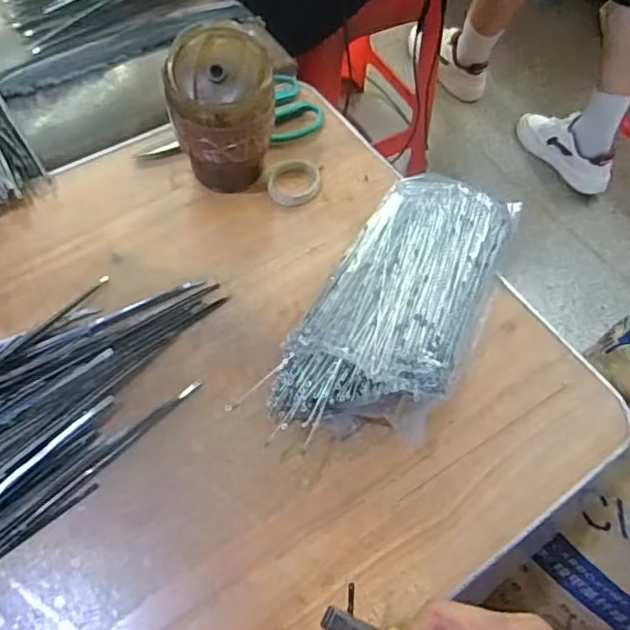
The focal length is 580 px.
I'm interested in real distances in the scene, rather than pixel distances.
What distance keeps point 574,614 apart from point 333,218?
0.581 metres

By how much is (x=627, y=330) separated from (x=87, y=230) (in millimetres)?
503

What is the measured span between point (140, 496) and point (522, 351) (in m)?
0.308

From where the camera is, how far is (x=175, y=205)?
516 millimetres

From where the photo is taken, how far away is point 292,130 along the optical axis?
576 mm

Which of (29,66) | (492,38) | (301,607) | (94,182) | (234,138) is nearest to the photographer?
(301,607)

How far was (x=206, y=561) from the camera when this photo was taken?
1.229ft

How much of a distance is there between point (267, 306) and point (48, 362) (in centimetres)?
16.8

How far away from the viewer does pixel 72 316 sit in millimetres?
450

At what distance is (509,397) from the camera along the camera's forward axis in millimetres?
440

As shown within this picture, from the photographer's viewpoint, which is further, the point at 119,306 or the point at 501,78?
the point at 501,78

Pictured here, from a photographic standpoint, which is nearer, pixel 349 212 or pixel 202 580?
pixel 202 580

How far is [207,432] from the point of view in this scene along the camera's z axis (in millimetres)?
411

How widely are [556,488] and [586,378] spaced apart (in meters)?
0.094

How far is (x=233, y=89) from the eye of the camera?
17.96 inches

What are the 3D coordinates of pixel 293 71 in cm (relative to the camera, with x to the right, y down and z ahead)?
(-2.3, -25.8, 61.7)

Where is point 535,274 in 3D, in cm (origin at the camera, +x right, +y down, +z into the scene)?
(49.9, -9.1, 131.9)

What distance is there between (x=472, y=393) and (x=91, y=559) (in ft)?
0.949

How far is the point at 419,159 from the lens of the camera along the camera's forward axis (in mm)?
1349

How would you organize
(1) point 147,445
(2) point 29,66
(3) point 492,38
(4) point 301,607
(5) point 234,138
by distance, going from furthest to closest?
(3) point 492,38 → (2) point 29,66 → (5) point 234,138 → (1) point 147,445 → (4) point 301,607

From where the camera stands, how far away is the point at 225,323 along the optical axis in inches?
18.18

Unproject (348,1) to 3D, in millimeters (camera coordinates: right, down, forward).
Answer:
(52, -490, 911)
